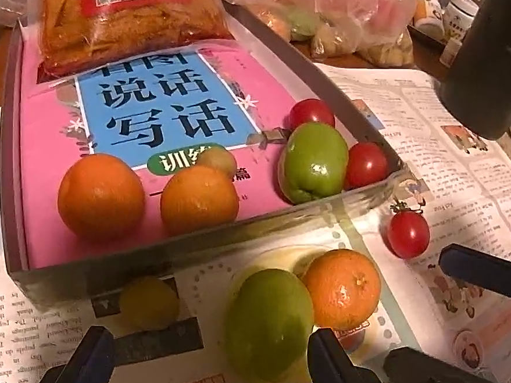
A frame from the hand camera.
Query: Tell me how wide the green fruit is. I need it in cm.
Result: It's about 3.8 cm across.
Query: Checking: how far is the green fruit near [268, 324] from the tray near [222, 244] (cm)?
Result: Straight line: 4.9 cm.
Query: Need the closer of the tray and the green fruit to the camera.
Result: That's the green fruit.
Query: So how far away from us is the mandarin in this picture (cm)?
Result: Around 15.6 cm.
